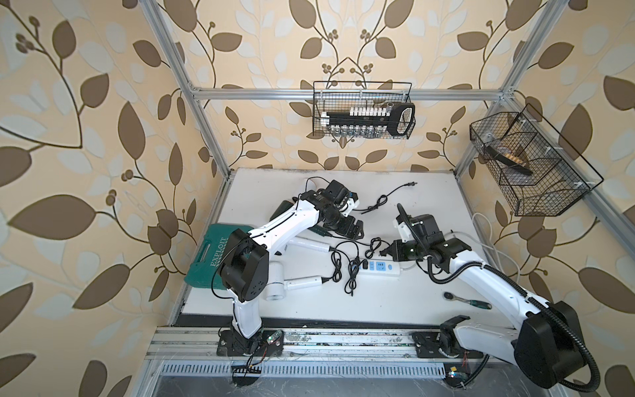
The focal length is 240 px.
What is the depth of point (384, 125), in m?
0.877
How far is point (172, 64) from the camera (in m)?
0.840
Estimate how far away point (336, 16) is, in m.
0.761
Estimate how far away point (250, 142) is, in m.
1.130
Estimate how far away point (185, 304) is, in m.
0.844
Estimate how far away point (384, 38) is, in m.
0.804
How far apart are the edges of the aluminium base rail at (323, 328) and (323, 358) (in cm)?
8.2
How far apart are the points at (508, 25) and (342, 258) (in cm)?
95.0
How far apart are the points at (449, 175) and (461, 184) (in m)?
0.079
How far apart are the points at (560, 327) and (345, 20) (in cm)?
91.1
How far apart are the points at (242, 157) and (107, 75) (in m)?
0.617
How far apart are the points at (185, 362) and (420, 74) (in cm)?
122.2
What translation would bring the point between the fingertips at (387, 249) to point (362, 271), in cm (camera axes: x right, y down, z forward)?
-8.1, 8.4, 2.8
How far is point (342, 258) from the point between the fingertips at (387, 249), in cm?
17.9
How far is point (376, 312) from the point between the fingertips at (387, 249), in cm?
20.6
